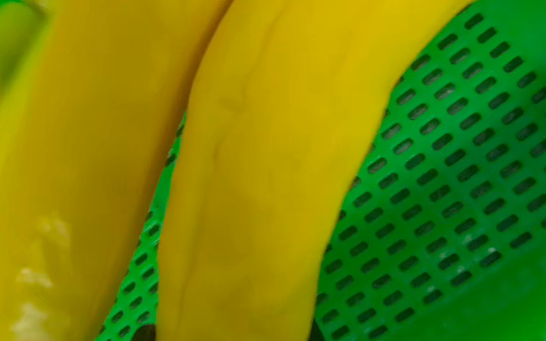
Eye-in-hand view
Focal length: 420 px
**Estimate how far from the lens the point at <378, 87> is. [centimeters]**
6.4 cm

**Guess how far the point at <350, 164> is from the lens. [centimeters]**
6.6 cm

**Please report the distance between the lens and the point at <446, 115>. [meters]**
0.166 m

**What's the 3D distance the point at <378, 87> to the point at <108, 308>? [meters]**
0.065 m

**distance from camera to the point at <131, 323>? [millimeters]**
192 mm

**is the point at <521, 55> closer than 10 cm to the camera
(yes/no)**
no

